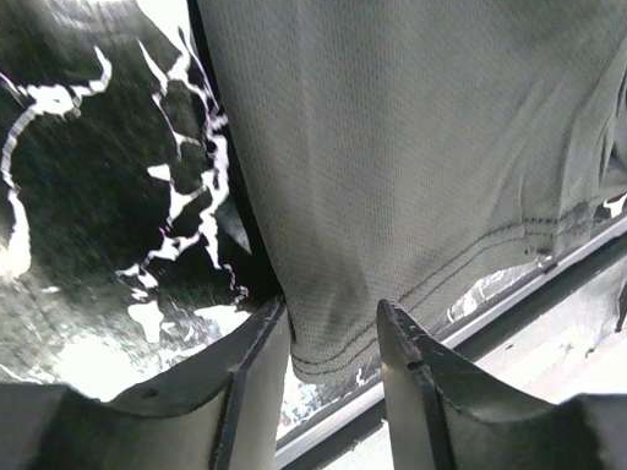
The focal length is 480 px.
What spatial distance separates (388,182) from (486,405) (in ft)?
0.266

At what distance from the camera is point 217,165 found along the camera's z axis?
0.117 meters

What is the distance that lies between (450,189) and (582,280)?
165 mm

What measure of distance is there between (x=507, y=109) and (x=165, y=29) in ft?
0.353

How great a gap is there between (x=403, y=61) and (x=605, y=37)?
89 mm

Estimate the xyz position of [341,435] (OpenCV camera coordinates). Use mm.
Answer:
(13, 93, 218)

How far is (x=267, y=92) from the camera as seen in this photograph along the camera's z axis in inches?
4.18

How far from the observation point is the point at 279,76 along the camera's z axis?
0.105 metres

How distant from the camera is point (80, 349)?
12.3 centimetres

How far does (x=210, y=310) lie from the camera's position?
0.455 feet

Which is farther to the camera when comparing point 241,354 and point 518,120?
point 518,120

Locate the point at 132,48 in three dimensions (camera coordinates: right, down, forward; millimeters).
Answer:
(-35, -36, 95)

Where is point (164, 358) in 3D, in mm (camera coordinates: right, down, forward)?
(-43, 36, 139)

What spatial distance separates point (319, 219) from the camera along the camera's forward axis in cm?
13.2

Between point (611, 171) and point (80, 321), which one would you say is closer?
point (80, 321)

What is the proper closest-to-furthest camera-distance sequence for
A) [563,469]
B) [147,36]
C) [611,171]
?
1. [563,469]
2. [147,36]
3. [611,171]

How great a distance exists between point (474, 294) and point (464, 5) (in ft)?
0.414

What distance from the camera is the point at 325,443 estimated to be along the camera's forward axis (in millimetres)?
218

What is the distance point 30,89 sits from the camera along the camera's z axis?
9.1 centimetres

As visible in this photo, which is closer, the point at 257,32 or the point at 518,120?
the point at 257,32

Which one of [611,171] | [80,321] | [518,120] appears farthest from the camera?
[611,171]

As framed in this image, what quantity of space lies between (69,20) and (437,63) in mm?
86

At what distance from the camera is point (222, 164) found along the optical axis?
0.386ft
